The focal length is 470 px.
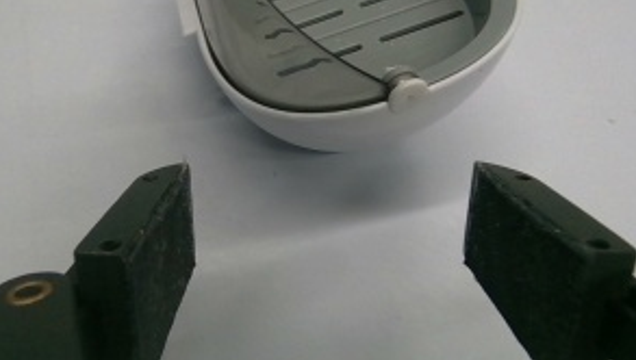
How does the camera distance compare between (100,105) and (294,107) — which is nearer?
(294,107)

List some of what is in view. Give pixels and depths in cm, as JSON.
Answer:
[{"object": "soap dish", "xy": [344, 20], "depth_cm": 14.4}]

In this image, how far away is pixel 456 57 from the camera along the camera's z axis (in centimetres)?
11.6

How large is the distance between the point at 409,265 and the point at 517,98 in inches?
3.46

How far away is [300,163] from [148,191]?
0.247ft

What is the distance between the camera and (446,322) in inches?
5.19

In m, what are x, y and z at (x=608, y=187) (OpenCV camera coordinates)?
(0.099, 0.002, 0.168)

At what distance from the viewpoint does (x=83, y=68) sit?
163 mm

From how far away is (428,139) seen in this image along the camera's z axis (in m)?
0.17

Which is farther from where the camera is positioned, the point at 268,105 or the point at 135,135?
the point at 135,135

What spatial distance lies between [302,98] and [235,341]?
6.4cm

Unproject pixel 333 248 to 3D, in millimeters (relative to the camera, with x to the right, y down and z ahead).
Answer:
(4, 20, 139)

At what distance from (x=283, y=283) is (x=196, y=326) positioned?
0.03 meters

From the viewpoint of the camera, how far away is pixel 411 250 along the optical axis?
5.60 inches

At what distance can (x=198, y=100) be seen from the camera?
16.2cm

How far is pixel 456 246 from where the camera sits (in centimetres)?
14.5

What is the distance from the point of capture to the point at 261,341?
0.12 metres

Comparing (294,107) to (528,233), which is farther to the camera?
(294,107)
